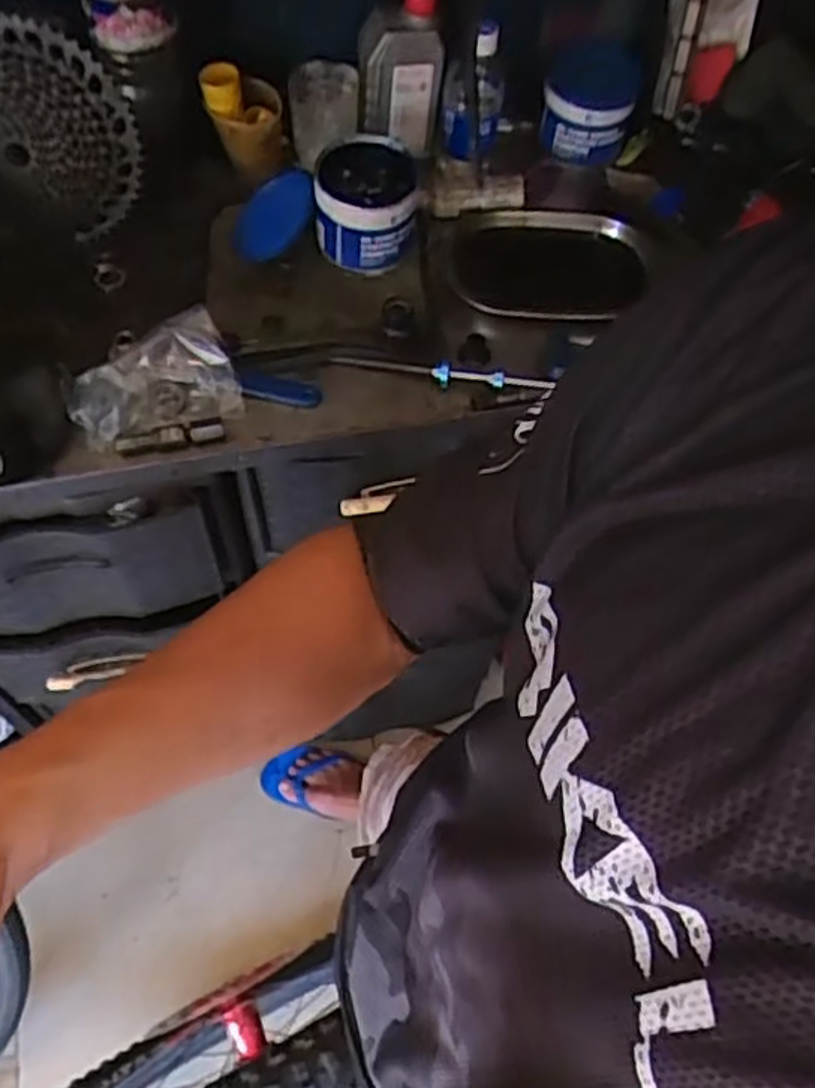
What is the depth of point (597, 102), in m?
0.910
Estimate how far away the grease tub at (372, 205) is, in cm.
87.2
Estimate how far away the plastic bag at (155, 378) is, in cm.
78.8
